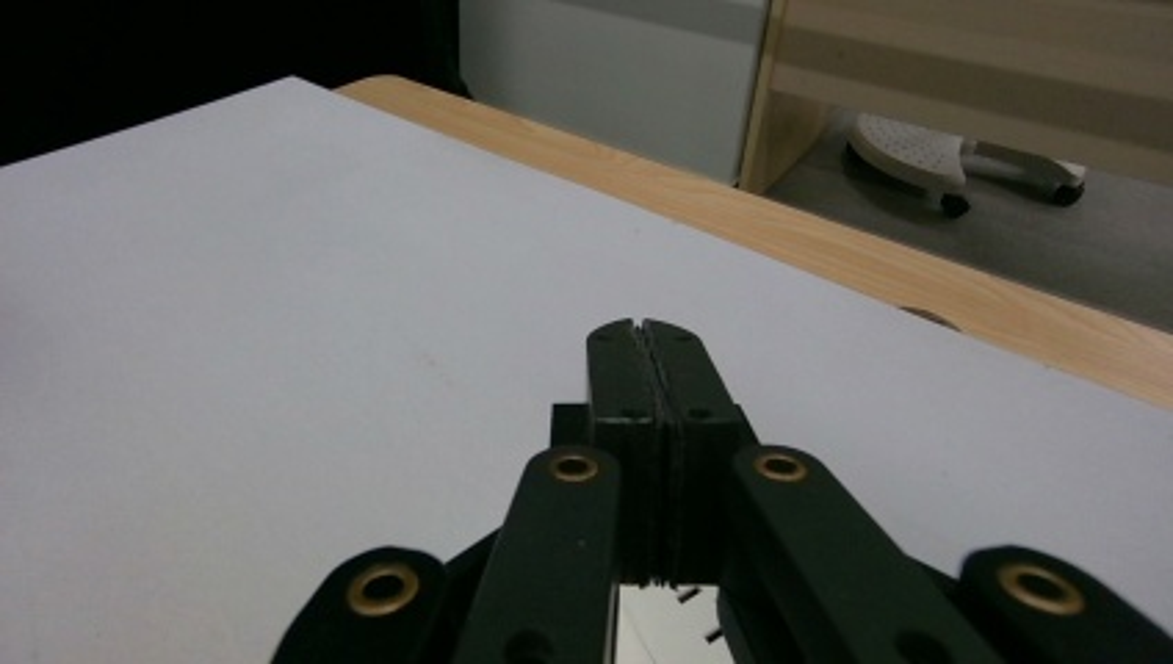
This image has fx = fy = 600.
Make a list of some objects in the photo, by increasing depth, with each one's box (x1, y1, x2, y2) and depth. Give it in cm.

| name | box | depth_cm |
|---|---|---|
| white board | [0, 80, 1173, 664] | 28.2 |
| white office chair base | [849, 113, 1084, 219] | 158.4 |

